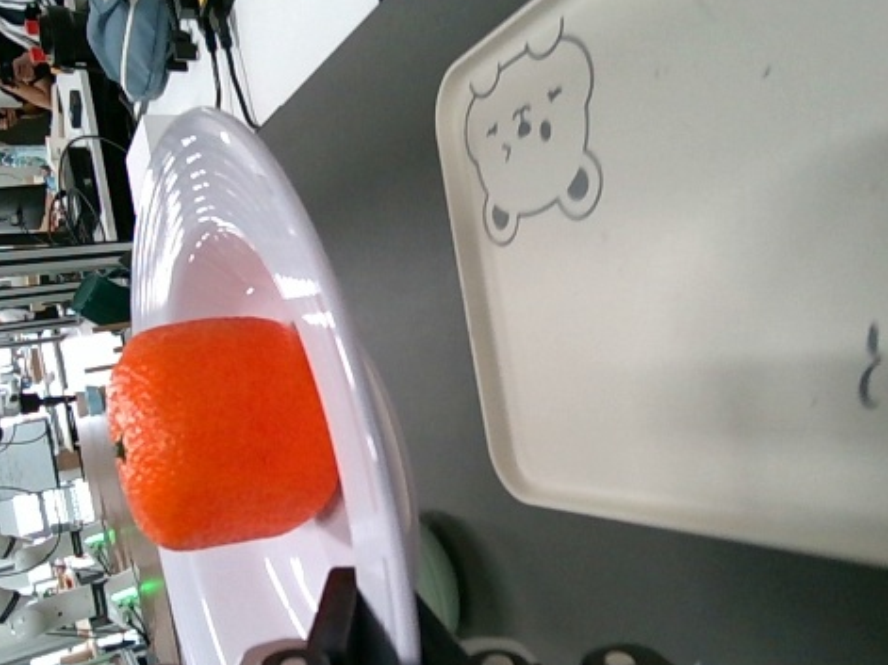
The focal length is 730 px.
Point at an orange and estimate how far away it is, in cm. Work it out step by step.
Location: (213, 404)
Endpoints: (198, 321), (241, 538)
Span in the image = √((241 - 198)² + (538 - 321)²) = 221 px
Physical span ≈ 6.0 cm
Distance = focal length · physical span / span in the image = 730 · 6.0 / 221 = 19.8 cm
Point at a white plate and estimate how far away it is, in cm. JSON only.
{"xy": [227, 247], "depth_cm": 21.6}
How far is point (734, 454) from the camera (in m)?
0.313
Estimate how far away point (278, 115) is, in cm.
72.3
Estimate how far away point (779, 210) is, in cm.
27.9
